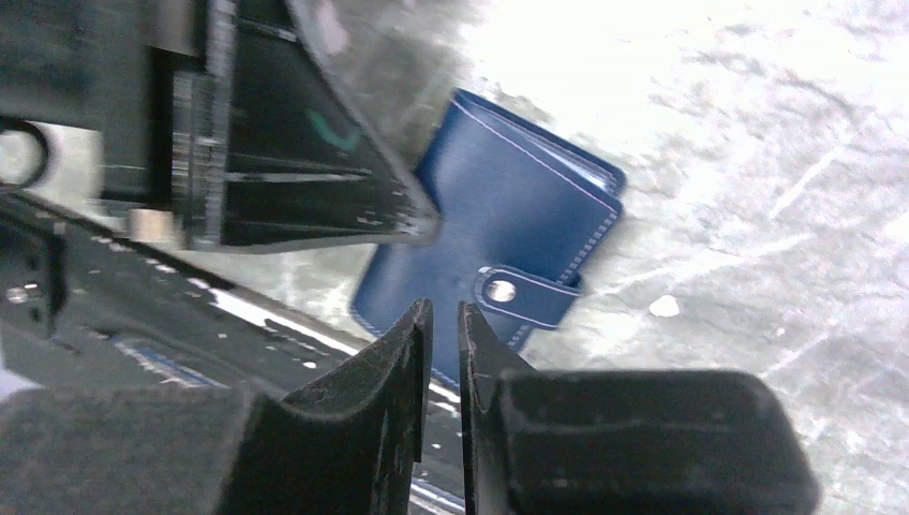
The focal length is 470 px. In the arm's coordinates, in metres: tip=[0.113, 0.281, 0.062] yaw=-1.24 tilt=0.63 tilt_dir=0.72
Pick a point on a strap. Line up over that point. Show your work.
Strap: at (519, 295)
Where the gripper would land: (477, 272)
Offset right in the image ≈ 0.017 m
Offset up in the image ≈ -0.008 m
Image right, in the arm's axes = (cos(yaw), sin(yaw)) = (cos(-1.24), sin(-1.24)) = (0.325, -0.946)
Image up, in the arm's axes = (-sin(yaw), cos(yaw)) = (0.946, 0.325)
Move = offset right * image right + offset up * image up = 0.017 * (0.325, -0.946) + (-0.008) * (0.946, 0.325) = (-0.002, -0.019) m
Target = tip + move = (0.113, 0.281) + (-0.002, -0.019) = (0.111, 0.262) m
Length of the move = sqrt((-0.002)^2 + (-0.019)^2) = 0.019 m
Already lined up (within 0.02 m)? 0.019 < 0.02, so yes
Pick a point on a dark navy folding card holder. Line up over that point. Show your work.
Dark navy folding card holder: at (522, 190)
Where the gripper would land: (477, 272)
Offset right in the image ≈ 0.017 m
Offset up in the image ≈ 0.034 m
Image right, in the arm's axes = (cos(yaw), sin(yaw)) = (cos(-1.24), sin(-1.24)) = (0.325, -0.946)
Image up, in the arm's axes = (-sin(yaw), cos(yaw)) = (0.946, 0.325)
Move = offset right * image right + offset up * image up = 0.017 * (0.325, -0.946) + 0.034 * (0.946, 0.325) = (0.038, -0.005) m
Target = tip + move = (0.113, 0.281) + (0.038, -0.005) = (0.151, 0.276) m
Length of the move = sqrt(0.038^2 + (-0.005)^2) = 0.038 m
Already lined up (within 0.02 m)? 0.038 >= 0.02, so no
